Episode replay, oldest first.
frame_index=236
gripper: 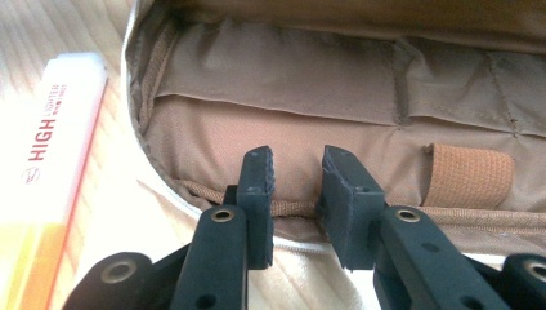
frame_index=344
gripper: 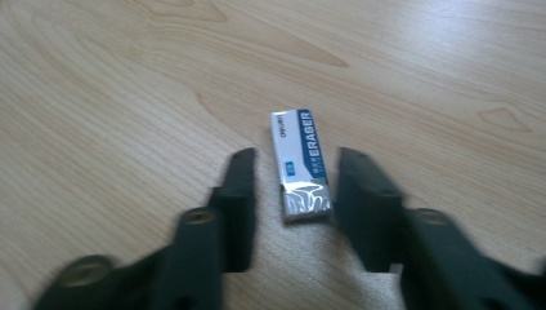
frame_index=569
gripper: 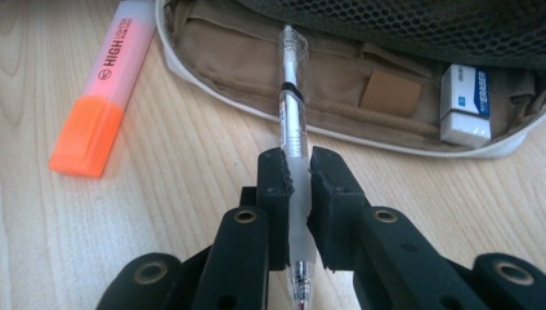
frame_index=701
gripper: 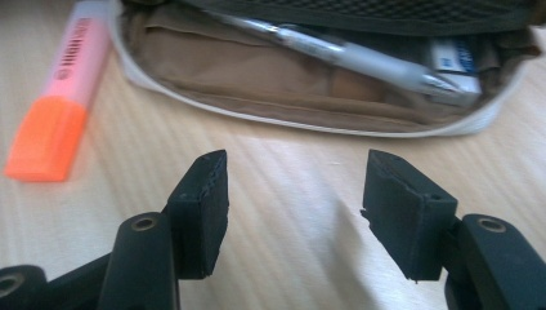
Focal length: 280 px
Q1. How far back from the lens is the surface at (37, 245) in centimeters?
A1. About 12.3cm

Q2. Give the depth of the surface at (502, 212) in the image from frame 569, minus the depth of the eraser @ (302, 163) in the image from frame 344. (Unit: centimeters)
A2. 2.7cm

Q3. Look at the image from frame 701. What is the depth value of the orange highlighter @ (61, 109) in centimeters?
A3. About 13.9cm

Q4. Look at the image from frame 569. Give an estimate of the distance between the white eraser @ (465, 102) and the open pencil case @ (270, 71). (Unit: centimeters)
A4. About 10.2cm

